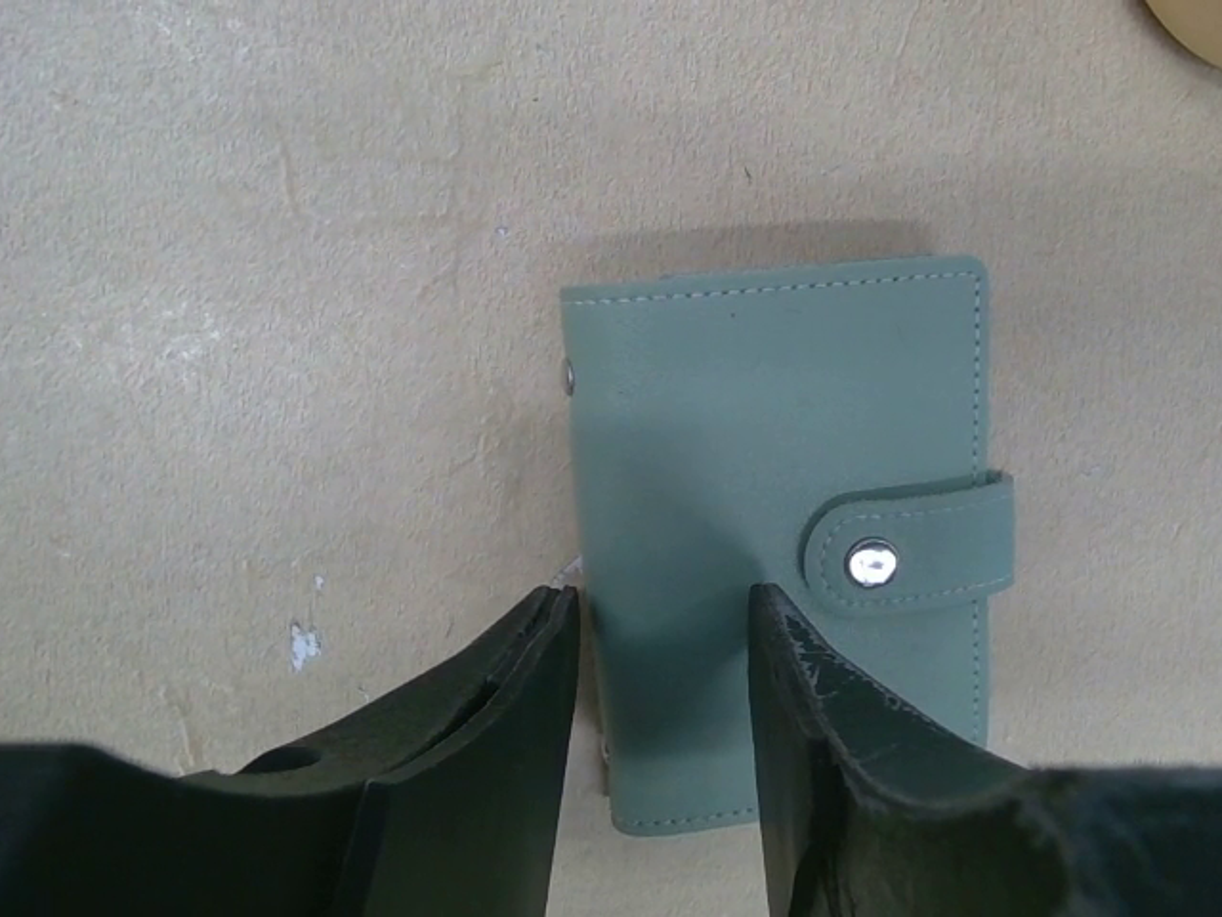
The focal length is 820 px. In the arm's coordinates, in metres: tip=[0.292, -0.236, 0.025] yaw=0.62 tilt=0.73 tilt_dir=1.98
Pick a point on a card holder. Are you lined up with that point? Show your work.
Card holder: pixel (783, 392)
Spot straight below the gripper: (660, 605)
Offset right in the picture ≈ 0.020 m
Offset up in the picture ≈ 0.038 m
Picture right, in the arm's axes = (cos(yaw), sin(yaw)) = (cos(0.62), sin(0.62)) = (0.814, 0.581)
Picture up, in the arm's axes = (-sin(yaw), cos(yaw)) = (-0.581, 0.814)
Move = offset right × picture right + offset up × picture up = 0.020 × (0.814, 0.581) + 0.038 × (-0.581, 0.814) = (-0.006, 0.043) m
New position = tip + move = (0.292, -0.236) + (-0.006, 0.043) = (0.286, -0.193) m
Length of the move = √((-0.006)² + 0.043²) = 0.043 m
Lined up (within 0.02 m)? 0.043 ≥ 0.02, so no
